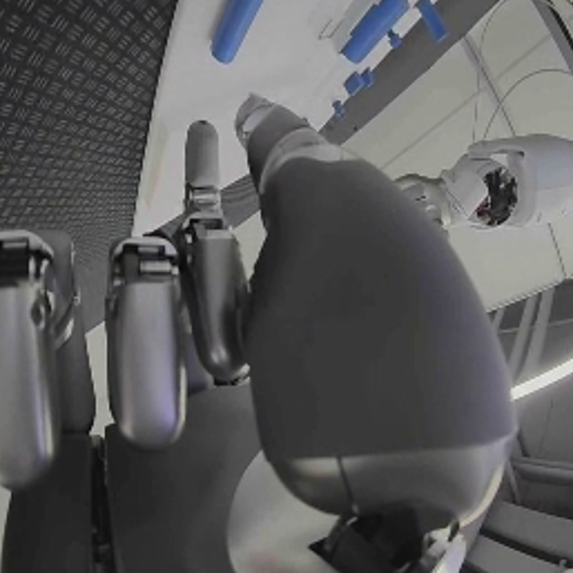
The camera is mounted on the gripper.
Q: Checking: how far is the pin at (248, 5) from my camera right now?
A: 101 millimetres
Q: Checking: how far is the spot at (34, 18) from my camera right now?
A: 58 millimetres
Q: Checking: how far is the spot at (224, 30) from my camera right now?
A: 112 millimetres
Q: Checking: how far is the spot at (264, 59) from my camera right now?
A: 177 millimetres
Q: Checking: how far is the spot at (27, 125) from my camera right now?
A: 92 millimetres
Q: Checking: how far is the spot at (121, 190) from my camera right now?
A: 210 millimetres
